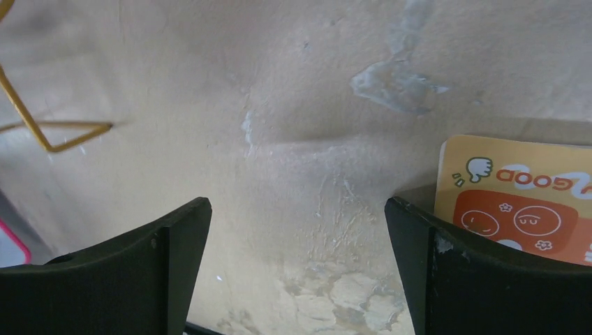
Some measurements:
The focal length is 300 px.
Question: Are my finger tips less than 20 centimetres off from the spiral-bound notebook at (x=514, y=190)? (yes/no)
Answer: yes

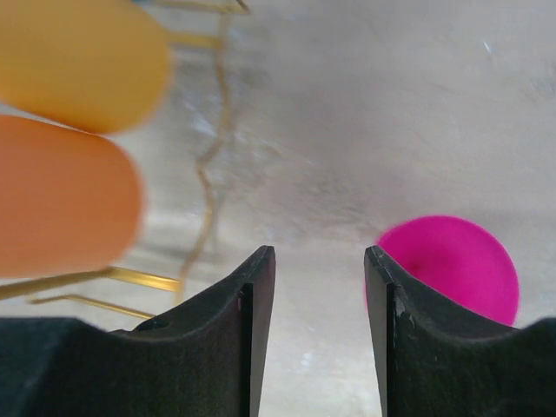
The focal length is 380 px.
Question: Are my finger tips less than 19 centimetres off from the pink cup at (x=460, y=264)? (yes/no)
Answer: yes

